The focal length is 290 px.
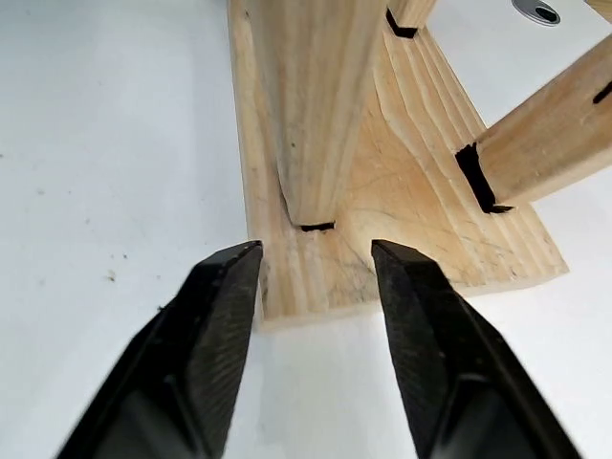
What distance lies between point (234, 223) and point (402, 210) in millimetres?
83

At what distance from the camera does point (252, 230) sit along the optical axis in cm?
13.5

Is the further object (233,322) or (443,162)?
(443,162)

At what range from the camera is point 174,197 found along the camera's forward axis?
0.141 meters

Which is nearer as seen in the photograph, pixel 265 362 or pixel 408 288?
pixel 408 288

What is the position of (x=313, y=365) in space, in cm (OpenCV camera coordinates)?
(0.1, 5.0, 11.6)

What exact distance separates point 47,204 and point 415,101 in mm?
213

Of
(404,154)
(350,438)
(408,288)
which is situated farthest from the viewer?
(404,154)

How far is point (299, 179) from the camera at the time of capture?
0.106 metres

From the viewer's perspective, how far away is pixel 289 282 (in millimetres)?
123

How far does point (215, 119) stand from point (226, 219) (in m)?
0.066

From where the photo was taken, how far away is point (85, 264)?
12.2cm

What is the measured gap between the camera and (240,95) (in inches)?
6.86

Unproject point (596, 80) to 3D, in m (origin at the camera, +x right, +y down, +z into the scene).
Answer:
(0.112, -0.062, 0.110)

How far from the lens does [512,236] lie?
154 mm

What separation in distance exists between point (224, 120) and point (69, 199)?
0.085 m

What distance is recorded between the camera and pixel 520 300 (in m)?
0.142

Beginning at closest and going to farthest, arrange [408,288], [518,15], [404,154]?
[408,288], [404,154], [518,15]

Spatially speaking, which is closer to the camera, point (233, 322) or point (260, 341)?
point (233, 322)

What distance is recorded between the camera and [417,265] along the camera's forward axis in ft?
0.245

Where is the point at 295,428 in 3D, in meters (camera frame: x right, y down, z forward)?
(-0.006, 0.070, 0.108)

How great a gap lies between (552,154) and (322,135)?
4.41 inches

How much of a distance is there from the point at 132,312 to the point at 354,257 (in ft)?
0.311
